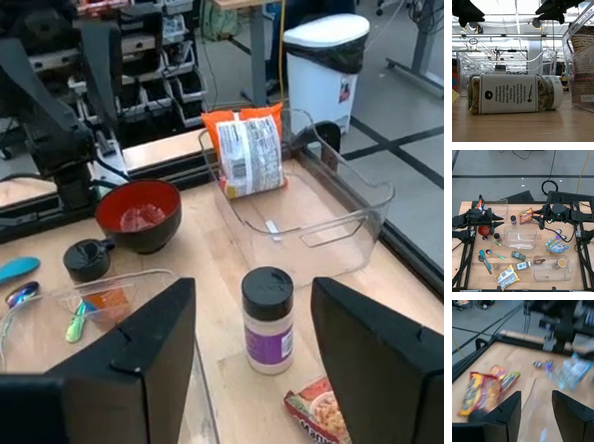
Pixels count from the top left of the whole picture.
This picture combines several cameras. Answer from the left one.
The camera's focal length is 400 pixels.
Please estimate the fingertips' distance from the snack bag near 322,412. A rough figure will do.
About 0.27 m from the snack bag near 322,412.
